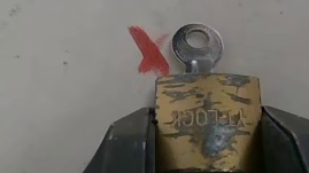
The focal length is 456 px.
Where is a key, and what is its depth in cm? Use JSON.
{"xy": [196, 45], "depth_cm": 11.6}
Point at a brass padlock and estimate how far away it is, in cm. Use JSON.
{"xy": [207, 124], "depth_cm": 9.1}
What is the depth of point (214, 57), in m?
0.11
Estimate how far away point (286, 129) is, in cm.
8.1
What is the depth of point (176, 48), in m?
0.11
